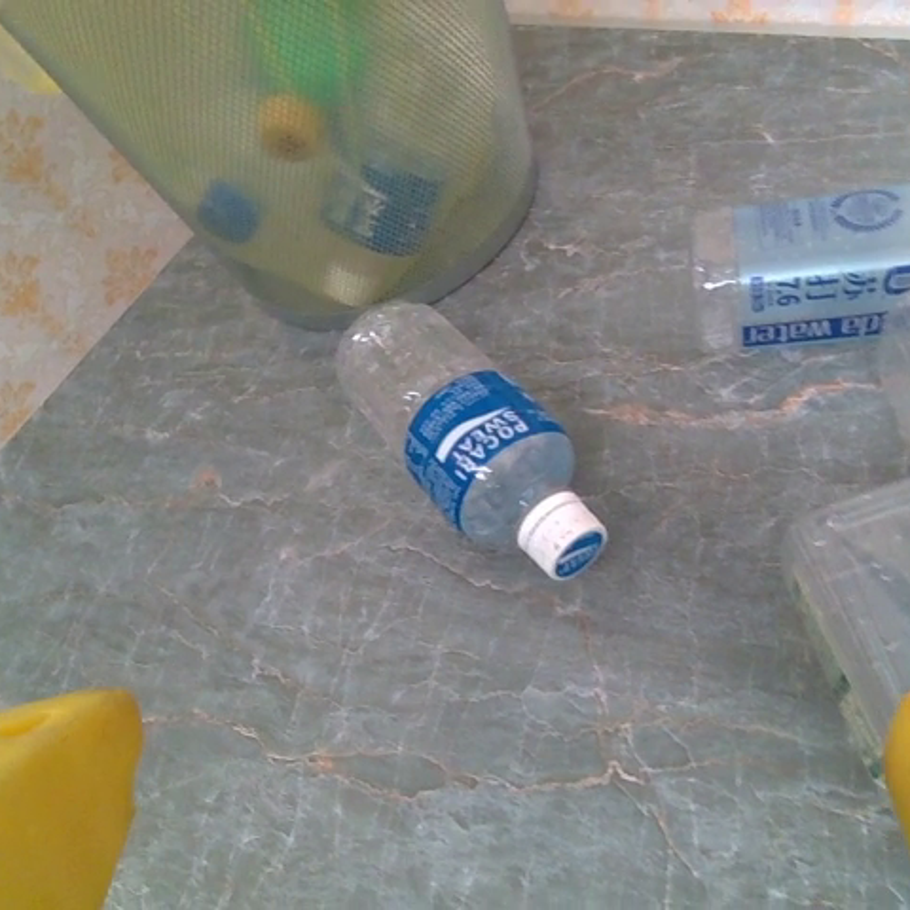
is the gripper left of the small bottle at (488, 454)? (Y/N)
N
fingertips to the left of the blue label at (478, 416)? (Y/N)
N
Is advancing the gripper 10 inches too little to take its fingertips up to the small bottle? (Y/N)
N
